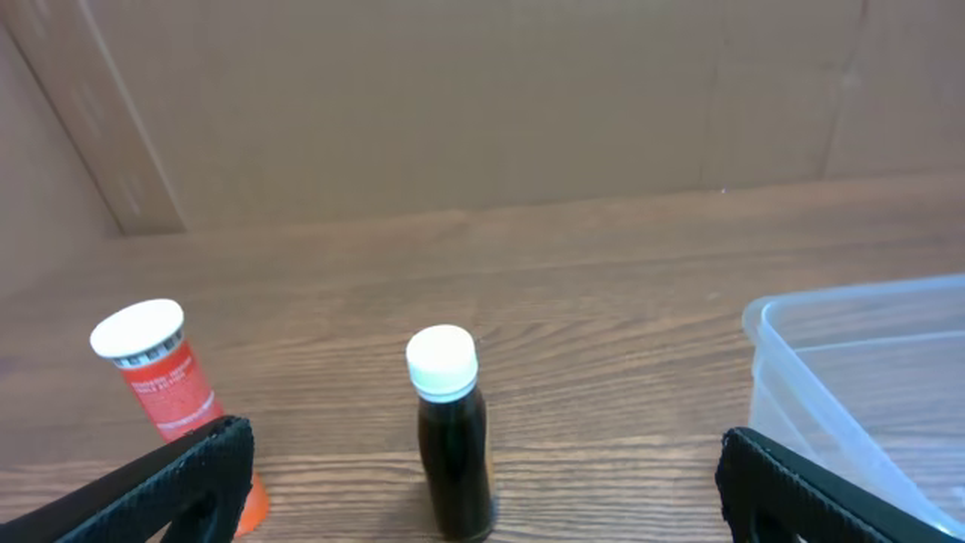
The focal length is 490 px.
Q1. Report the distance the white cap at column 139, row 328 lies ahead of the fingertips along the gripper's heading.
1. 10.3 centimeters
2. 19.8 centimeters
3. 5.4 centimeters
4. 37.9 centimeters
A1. 1. 10.3 centimeters

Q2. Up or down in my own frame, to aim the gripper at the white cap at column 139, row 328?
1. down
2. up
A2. 1. down

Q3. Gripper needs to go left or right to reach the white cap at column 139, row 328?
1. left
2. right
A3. 1. left

